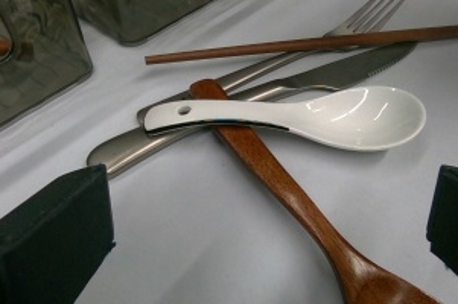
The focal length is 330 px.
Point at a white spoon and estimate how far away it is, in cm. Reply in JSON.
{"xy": [364, 119], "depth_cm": 16.6}
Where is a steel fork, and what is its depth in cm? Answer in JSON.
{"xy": [367, 22], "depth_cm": 24.4}
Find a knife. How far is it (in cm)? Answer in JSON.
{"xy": [131, 146], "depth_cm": 15.6}
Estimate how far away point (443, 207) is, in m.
0.075
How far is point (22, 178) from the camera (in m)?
0.147
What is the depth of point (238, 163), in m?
0.159
